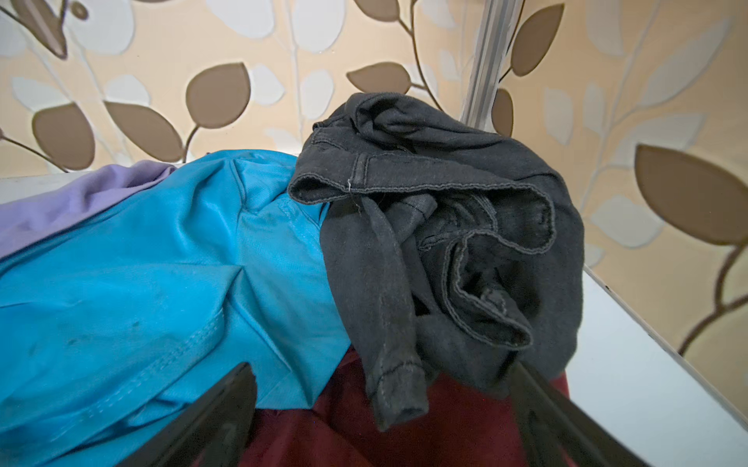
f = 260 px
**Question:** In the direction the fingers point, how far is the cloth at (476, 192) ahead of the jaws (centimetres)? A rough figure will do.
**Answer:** Still 11 centimeters.

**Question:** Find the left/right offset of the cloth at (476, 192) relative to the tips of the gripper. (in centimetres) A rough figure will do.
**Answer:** Looks like 7 centimeters right.

